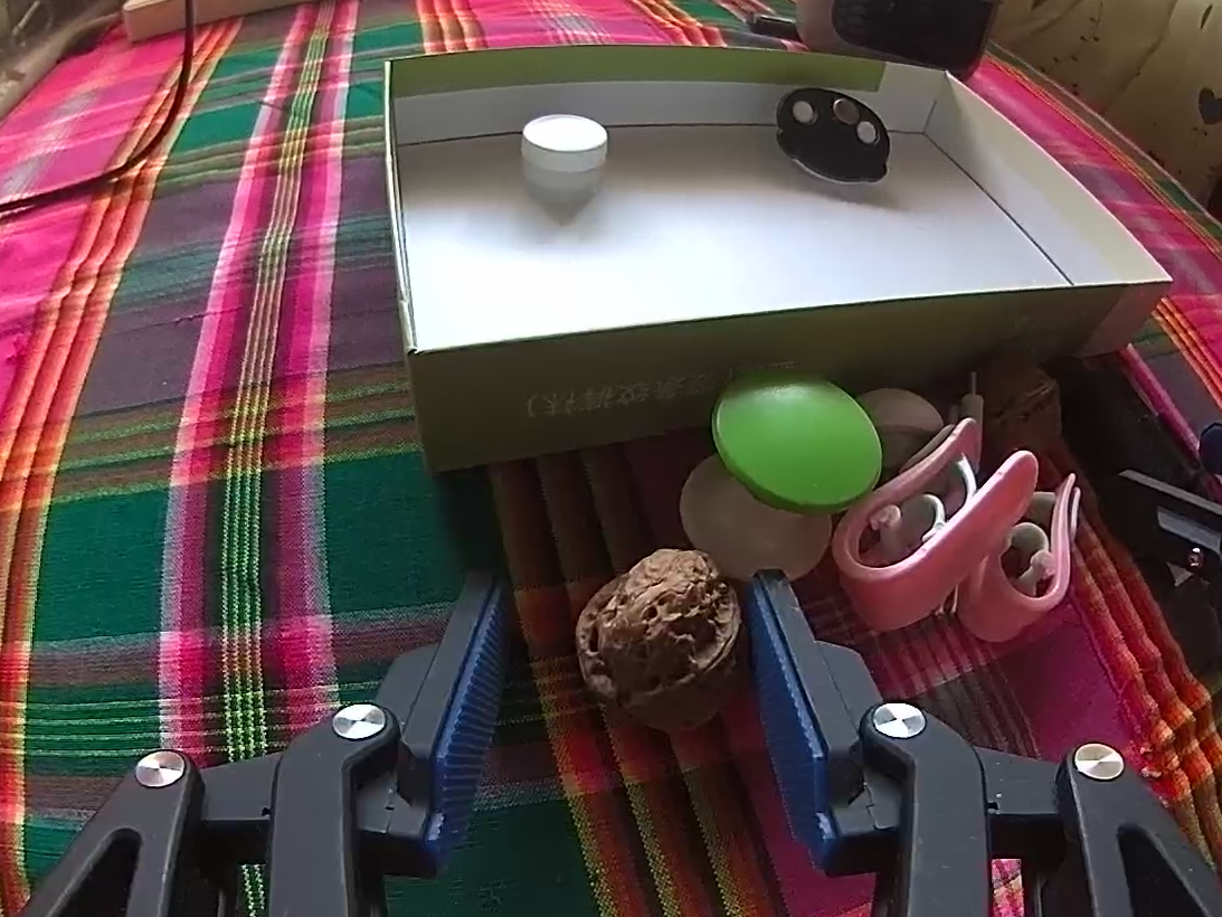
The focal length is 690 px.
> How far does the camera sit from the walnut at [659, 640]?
4 in
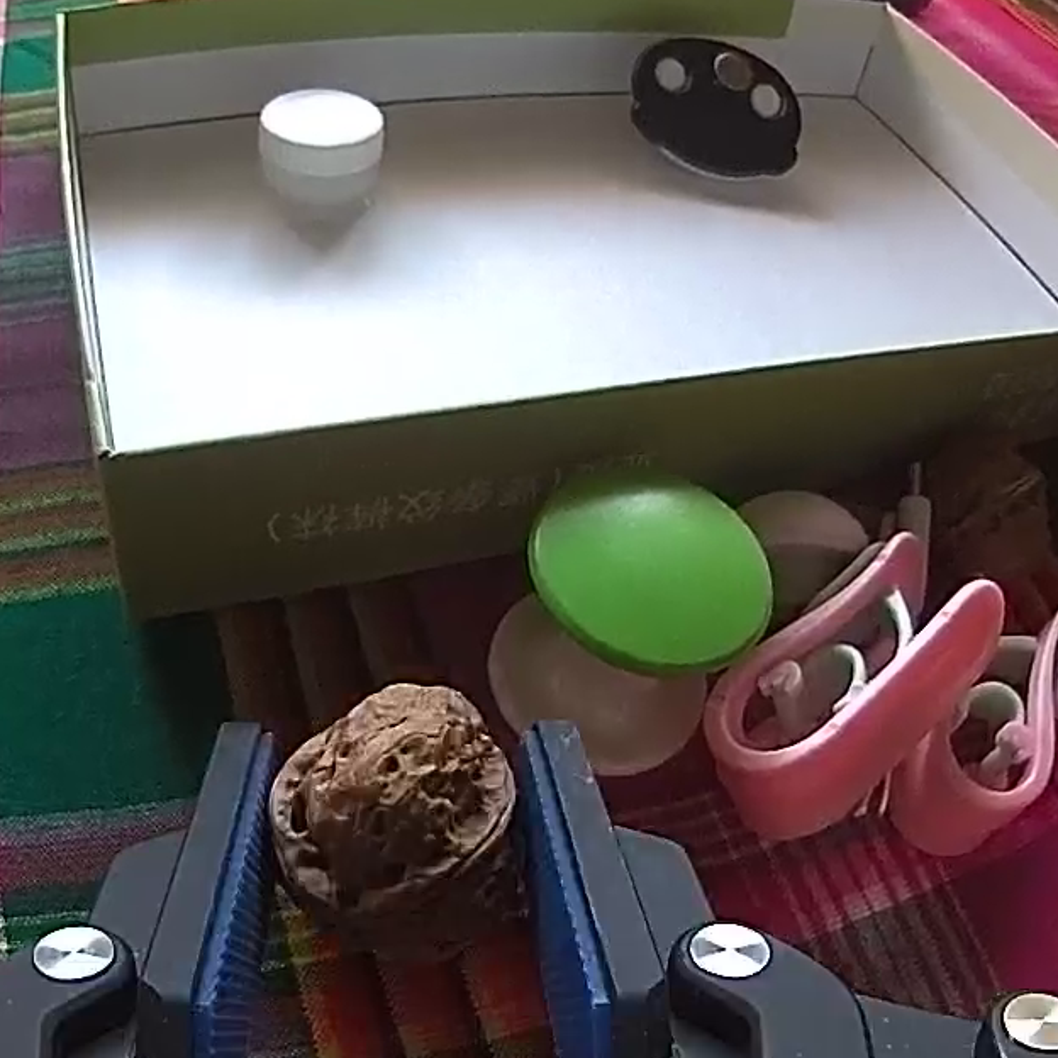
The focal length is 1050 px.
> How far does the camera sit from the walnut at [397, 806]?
4 in
